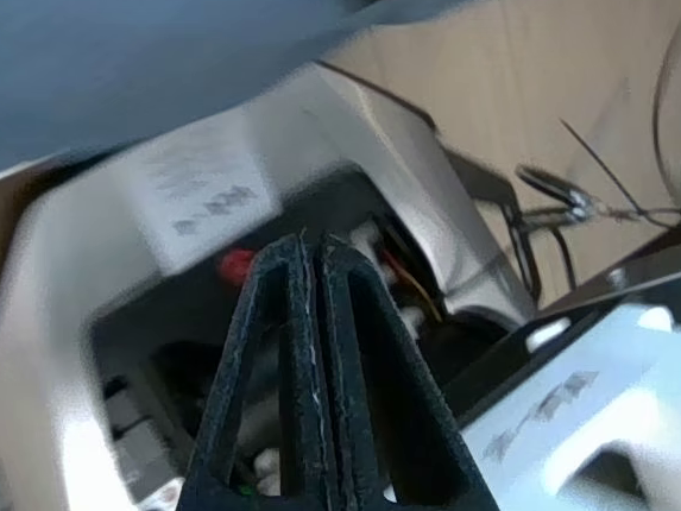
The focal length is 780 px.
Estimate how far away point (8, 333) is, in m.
0.549
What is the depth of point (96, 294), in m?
0.573
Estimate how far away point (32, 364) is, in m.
0.559
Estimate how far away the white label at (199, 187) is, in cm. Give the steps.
Actual size ≈ 11.0 cm
Endpoints: (139, 218), (259, 158)
Size in pixels = √((259 - 139)² + (218 - 158)²) = 134 px
Depth = focal length · actual size / size in pixels = 780 · 11.0 / 134 = 64.0 cm
